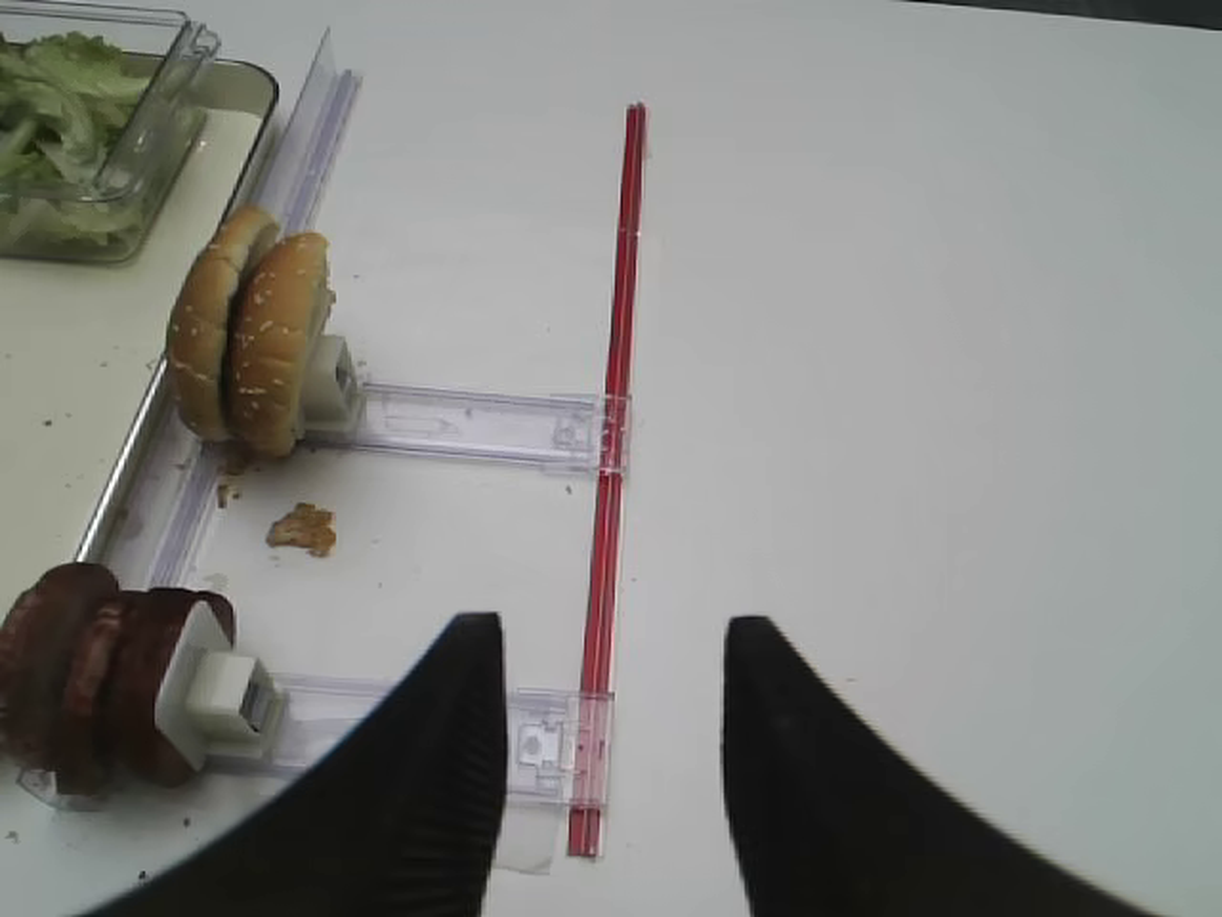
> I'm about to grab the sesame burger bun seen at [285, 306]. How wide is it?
2.7 centimetres.
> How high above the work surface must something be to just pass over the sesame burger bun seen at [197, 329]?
9.3 centimetres.
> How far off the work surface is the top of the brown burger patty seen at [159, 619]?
6.0 centimetres.
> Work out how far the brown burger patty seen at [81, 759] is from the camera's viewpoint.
27.3 centimetres.
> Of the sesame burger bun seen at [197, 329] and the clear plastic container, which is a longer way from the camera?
The clear plastic container.
